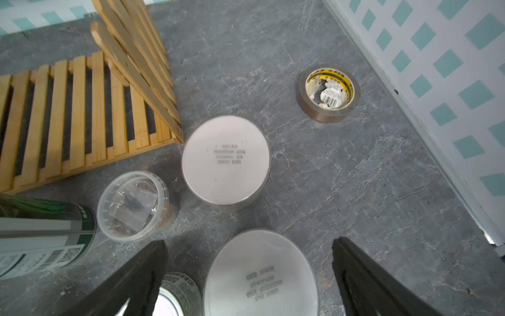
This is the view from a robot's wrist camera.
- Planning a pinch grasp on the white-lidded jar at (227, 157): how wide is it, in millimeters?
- 86 mm.
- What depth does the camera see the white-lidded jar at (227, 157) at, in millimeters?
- 169 mm.
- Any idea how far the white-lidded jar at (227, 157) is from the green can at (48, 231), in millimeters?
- 201 mm.
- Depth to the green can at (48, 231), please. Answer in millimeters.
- 183 mm.
